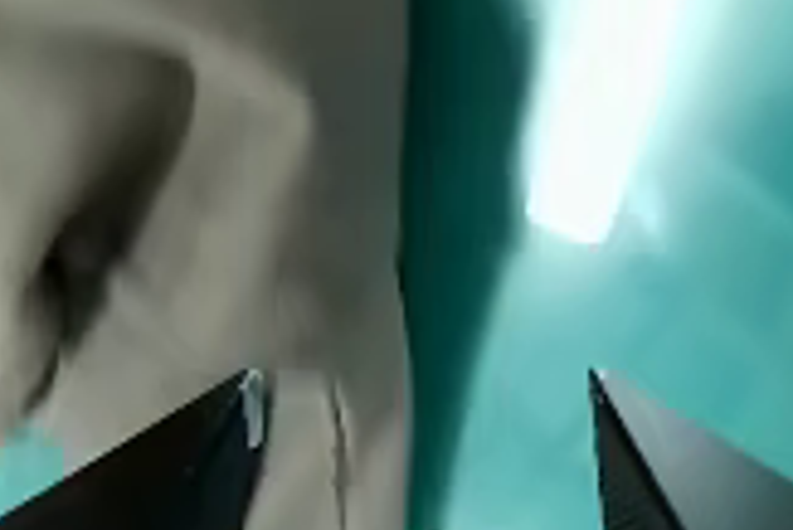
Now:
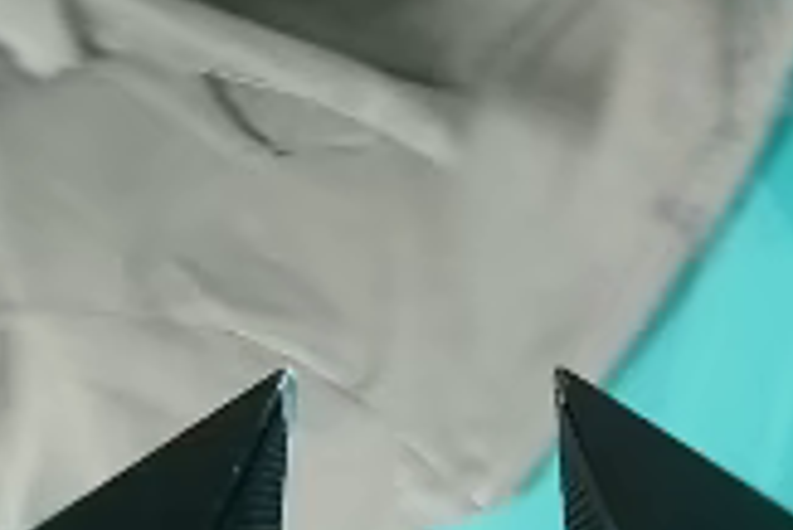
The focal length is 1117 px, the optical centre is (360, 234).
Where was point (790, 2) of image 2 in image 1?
out of view
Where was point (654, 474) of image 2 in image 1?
on the gripper
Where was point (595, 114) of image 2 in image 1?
out of view
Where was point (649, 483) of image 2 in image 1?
on the gripper
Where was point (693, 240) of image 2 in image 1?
out of view
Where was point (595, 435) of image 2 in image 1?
on the gripper
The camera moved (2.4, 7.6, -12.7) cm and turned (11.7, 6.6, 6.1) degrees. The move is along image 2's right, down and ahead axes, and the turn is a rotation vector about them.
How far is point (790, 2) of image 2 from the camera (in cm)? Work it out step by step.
In image 1: out of view, so can't triangulate
Depth: about 28.7 cm
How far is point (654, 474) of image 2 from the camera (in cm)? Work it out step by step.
In image 1: it moves with the camera, so can't triangulate
Depth: about 12.7 cm
